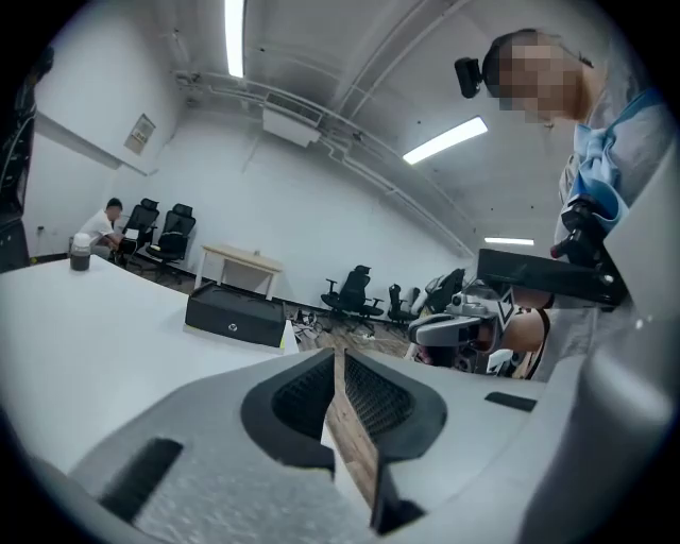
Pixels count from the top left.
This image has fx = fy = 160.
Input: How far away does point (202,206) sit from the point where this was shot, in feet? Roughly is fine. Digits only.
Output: 7
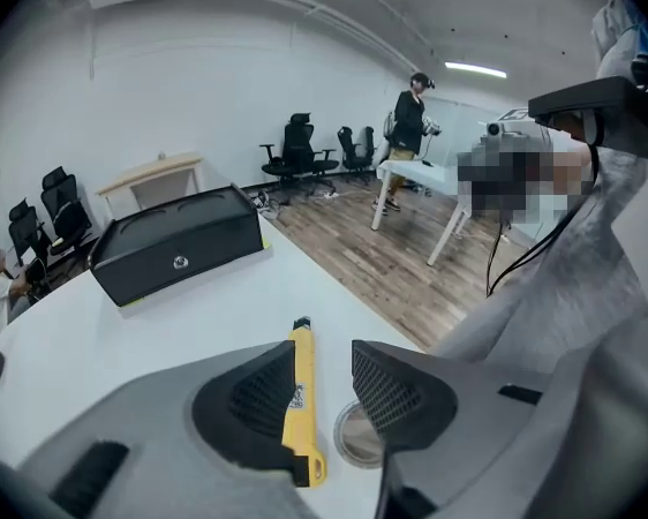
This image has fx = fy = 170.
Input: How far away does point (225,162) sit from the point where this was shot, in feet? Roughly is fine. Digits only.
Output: 7
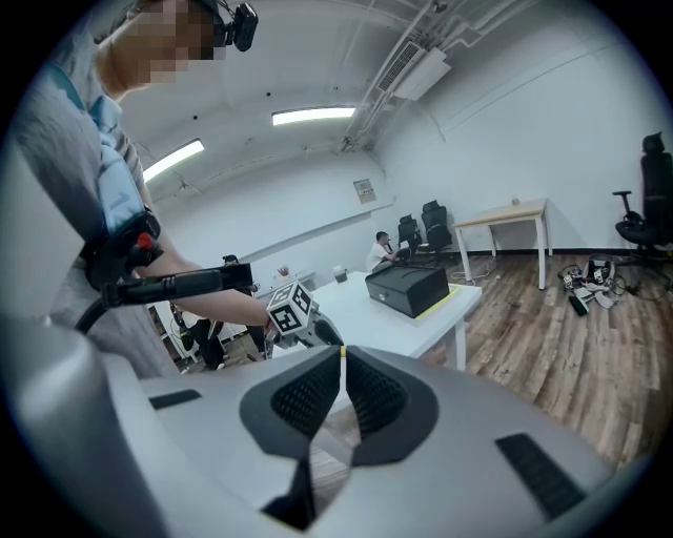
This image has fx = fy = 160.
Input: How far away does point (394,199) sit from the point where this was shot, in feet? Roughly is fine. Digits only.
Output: 12
